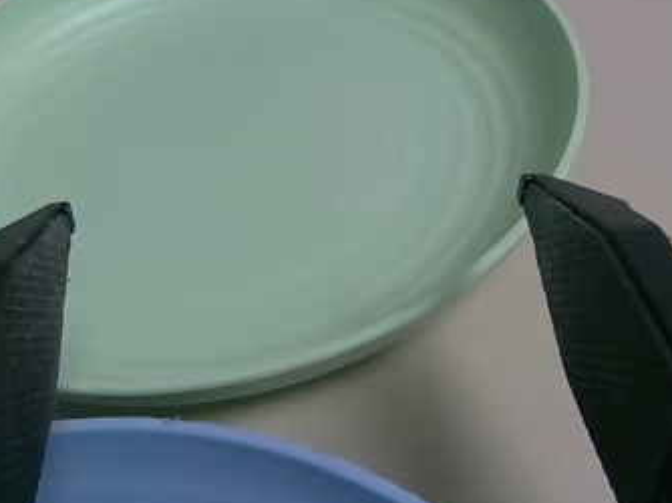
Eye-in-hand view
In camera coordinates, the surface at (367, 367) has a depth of 6.5 inches.
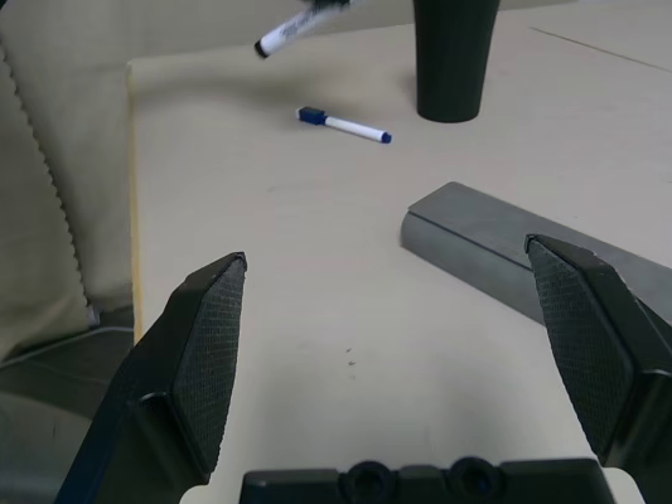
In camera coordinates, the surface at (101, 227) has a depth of 44.0 inches.
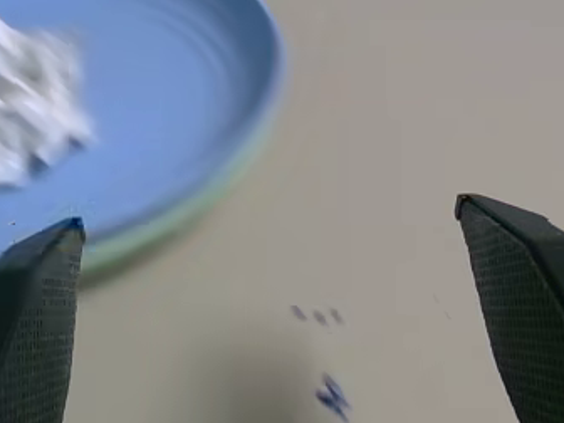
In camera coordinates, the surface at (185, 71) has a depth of 9.8 inches.
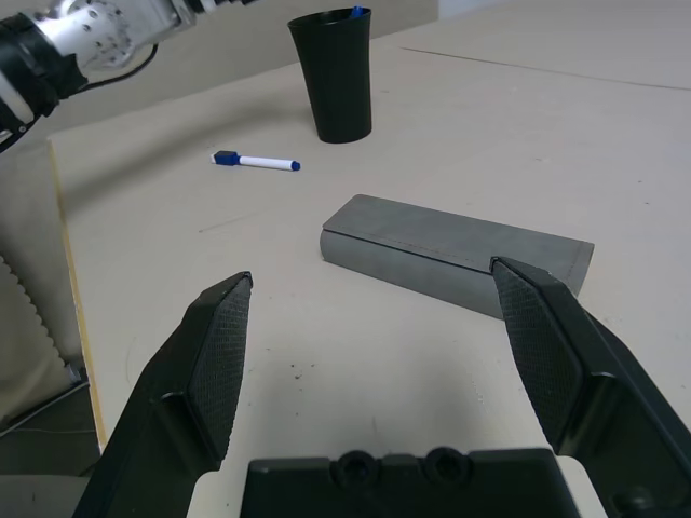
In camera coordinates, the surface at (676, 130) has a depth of 14.4 inches.
